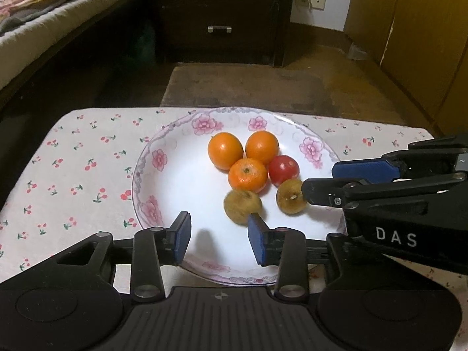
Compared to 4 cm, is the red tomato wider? No
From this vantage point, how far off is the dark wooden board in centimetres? 38.7 cm
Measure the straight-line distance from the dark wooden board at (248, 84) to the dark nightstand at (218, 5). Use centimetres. 61.7 cm
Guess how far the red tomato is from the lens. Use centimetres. 20.9 cm
